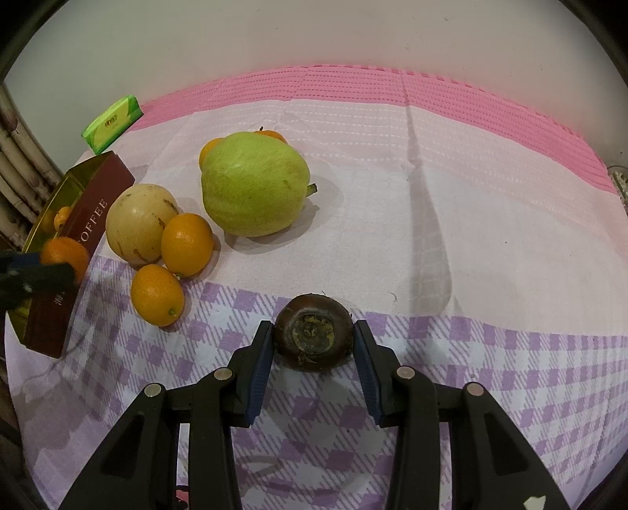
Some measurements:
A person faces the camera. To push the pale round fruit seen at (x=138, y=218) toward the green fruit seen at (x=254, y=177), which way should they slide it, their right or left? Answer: left
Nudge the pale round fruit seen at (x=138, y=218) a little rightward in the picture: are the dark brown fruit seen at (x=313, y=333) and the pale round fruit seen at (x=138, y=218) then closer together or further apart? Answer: closer together
